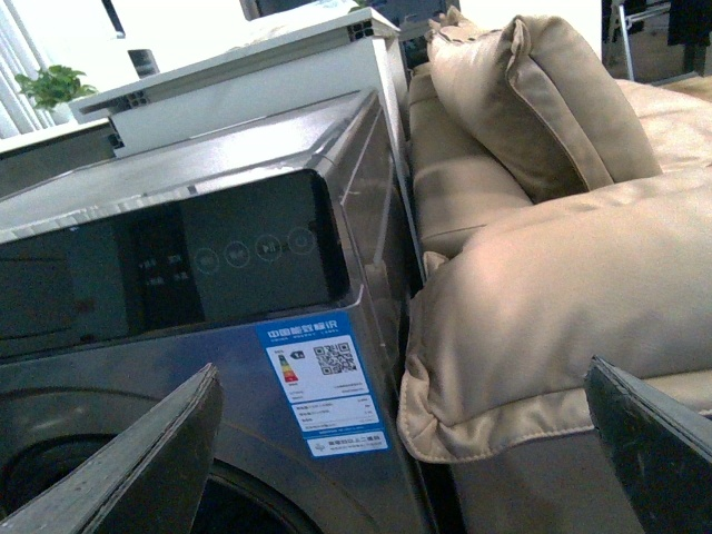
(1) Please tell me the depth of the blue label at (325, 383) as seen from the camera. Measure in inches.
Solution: Roughly 12.9 inches from the viewpoint.
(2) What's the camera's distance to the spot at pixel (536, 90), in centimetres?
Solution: Roughly 52.4 centimetres from the viewpoint.
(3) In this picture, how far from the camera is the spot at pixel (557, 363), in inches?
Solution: About 12.8 inches.
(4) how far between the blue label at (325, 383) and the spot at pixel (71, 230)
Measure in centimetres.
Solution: They're about 20.8 centimetres apart.
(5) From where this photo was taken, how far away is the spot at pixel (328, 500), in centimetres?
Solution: I'd estimate 40.6 centimetres.
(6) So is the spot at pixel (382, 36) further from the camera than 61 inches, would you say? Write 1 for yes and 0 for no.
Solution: 0
